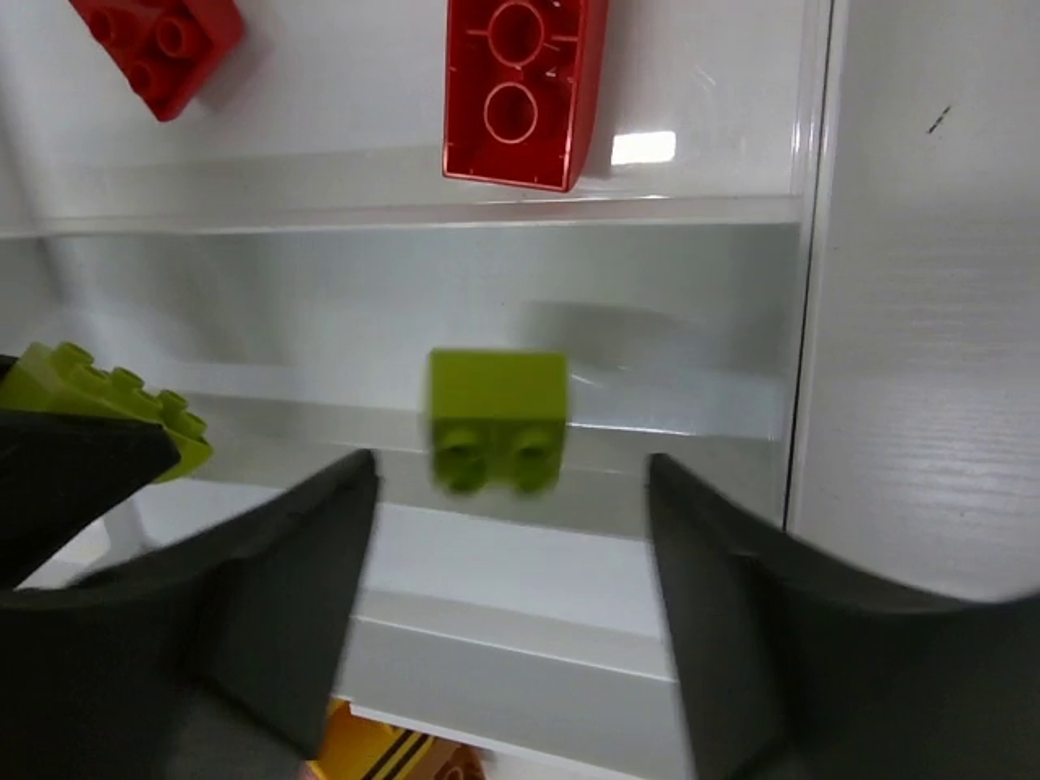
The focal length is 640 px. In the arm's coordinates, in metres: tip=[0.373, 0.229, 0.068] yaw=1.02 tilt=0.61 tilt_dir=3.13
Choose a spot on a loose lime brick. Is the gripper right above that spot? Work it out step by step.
Loose lime brick: pixel (498, 415)
Going straight down, the gripper lands at: (509, 467)
Gap right in the image ≈ 0.001 m
Gap up in the image ≈ 0.016 m
Image right, in the arm's axes = (cos(yaw), sin(yaw)) = (cos(1.02), sin(1.02)) = (0.523, 0.852)
Image up, in the arm's axes = (-sin(yaw), cos(yaw)) = (-0.852, 0.523)
Move = gap right × image right + gap up × image up = 0.001 × (0.523, 0.852) + 0.016 × (-0.852, 0.523) = (-0.013, 0.009) m
New position = tip + move = (0.373, 0.229) + (-0.013, 0.009) = (0.360, 0.238) m
Distance to move = √((-0.013)² + 0.009²) = 0.016 m
Lined up (within 0.02 m)? 0.016 < 0.02, so yes
